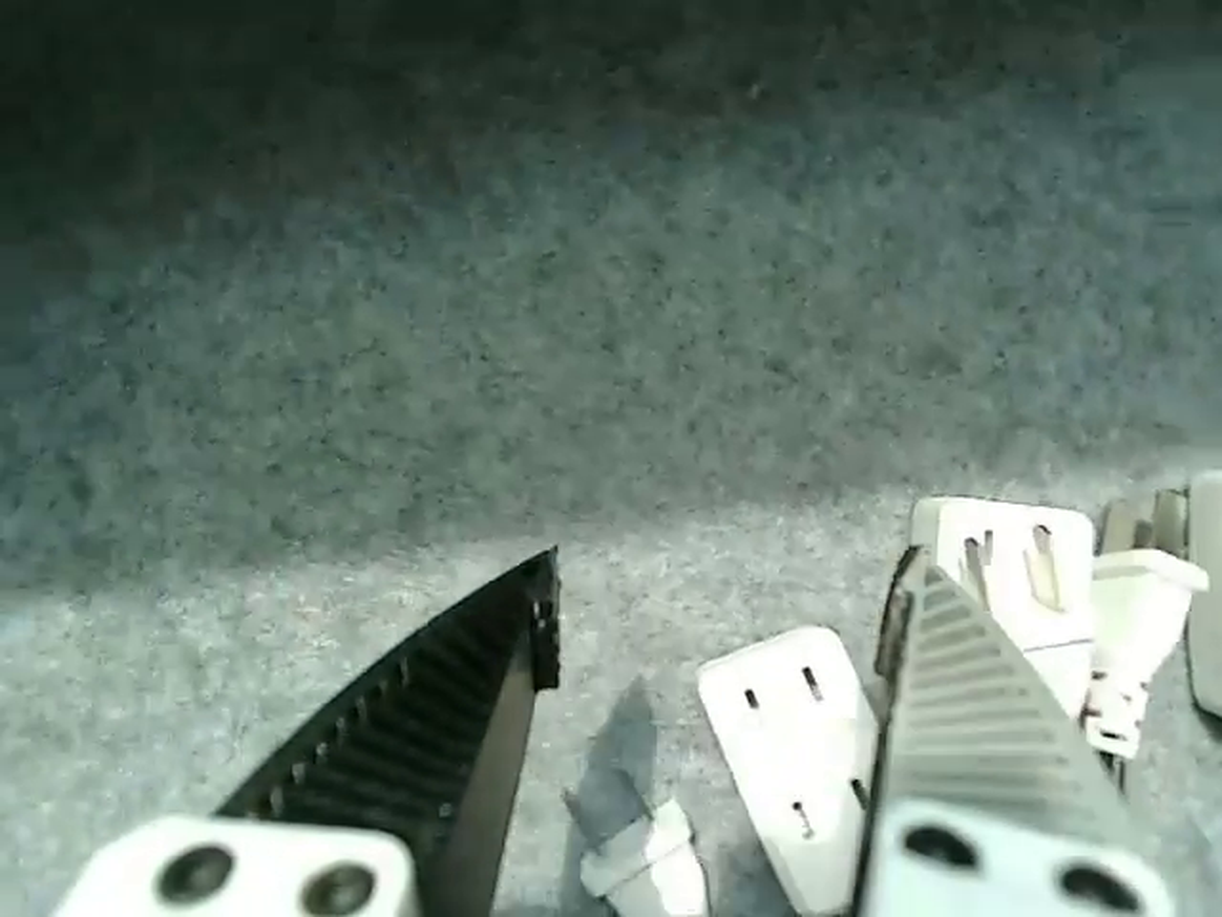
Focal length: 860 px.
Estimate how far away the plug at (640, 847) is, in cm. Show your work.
True span: about 2.3 cm
Endpoints: (580, 861), (692, 836)
Span in the image = sqrt((692 - 580)^2 + (861 - 836)^2) = 115 px
Depth = focal length * true span / span in the image = 860 * 2.3 / 115 = 17.2 cm
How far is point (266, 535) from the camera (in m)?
0.180
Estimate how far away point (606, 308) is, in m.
0.180
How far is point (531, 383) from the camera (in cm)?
17.9
